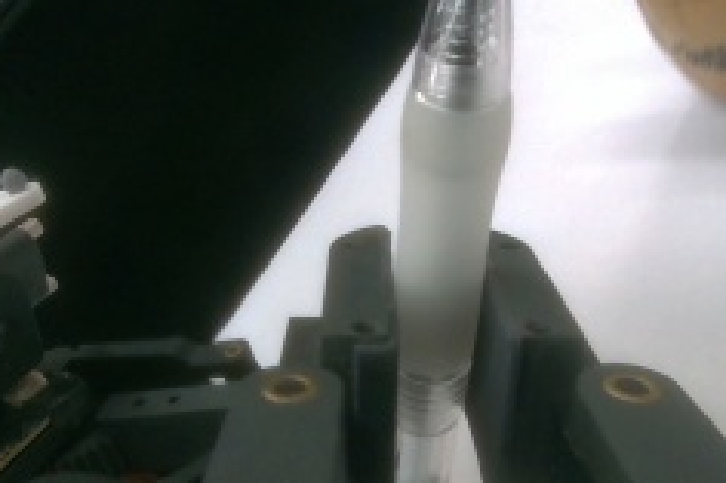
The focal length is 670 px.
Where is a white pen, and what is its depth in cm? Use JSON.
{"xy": [459, 99], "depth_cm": 6.9}
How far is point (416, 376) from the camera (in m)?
0.091
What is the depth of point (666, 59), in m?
0.292
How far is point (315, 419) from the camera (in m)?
0.064
